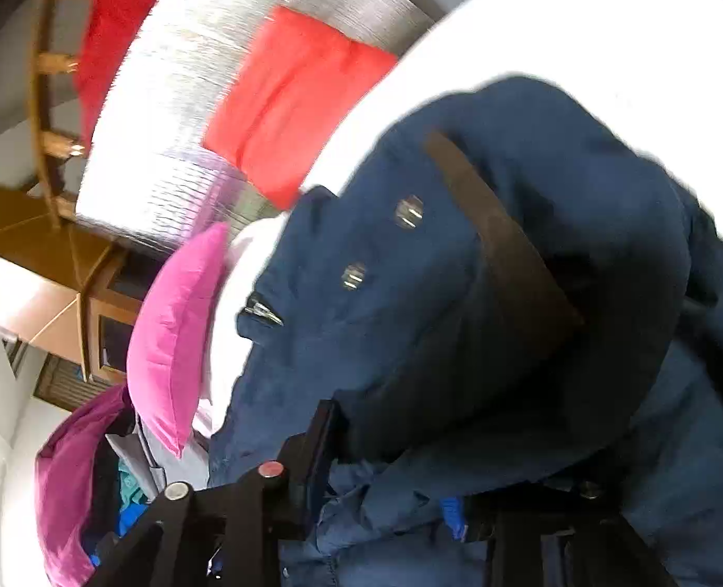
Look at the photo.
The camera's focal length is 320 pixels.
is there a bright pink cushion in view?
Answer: Yes, on the left side.
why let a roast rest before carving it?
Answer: Resting lets the juices settle back into the meat so fewer run out when you cut it.
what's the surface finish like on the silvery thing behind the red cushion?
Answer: It has a shiny, metallic-looking silver surface with fine texture.
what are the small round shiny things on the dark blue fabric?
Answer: Metal snap buttons, by the look of them.
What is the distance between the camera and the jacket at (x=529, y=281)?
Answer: Approximately 7.6 cm
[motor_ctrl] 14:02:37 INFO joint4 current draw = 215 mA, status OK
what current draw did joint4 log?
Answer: Joint4 logged a current draw of 215 mA.
